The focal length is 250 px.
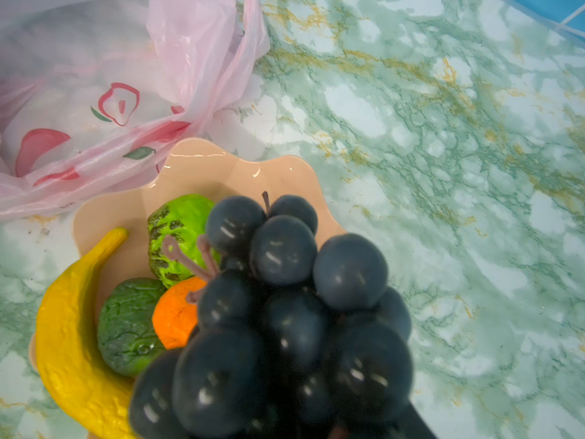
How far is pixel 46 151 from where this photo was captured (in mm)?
274

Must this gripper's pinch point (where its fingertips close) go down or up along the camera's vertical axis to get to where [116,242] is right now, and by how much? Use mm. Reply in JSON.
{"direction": "up", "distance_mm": 32}

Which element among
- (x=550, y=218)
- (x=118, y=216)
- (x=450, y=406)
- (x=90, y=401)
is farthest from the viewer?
(x=550, y=218)

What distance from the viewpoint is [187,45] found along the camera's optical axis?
0.227 m

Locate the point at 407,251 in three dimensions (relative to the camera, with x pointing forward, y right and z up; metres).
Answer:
(0.260, 0.125, -0.032)

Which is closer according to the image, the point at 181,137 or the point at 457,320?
the point at 181,137

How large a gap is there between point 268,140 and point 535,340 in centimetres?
34.6

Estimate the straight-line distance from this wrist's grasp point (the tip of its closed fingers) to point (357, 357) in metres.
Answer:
0.042

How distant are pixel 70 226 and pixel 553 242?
20.56 inches

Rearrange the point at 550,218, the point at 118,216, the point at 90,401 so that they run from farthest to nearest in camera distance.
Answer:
1. the point at 550,218
2. the point at 118,216
3. the point at 90,401

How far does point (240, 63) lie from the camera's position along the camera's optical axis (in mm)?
233

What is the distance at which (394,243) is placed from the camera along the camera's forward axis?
10.27 inches

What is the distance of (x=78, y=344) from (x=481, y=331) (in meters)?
0.349

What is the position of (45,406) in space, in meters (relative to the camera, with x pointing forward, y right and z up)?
(0.233, -0.221, -0.156)

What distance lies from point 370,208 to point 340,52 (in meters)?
0.189

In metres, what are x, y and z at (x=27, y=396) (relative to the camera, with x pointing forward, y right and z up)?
(0.235, -0.238, -0.148)

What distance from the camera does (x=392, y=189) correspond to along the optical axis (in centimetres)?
27.1

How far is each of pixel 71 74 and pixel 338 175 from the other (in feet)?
1.068

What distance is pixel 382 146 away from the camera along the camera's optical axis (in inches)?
11.00

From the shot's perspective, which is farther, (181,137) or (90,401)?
(181,137)

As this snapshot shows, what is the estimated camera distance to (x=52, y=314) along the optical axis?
175 mm

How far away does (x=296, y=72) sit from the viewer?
0.968ft

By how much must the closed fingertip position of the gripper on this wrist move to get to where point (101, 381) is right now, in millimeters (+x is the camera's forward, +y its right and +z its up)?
(74, -131, -51)

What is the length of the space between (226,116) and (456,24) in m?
0.322

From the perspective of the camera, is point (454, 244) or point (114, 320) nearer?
point (114, 320)

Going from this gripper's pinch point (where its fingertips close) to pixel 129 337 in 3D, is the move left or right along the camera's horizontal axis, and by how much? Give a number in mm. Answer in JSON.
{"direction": "left", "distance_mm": 115}

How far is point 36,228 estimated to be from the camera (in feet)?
0.858
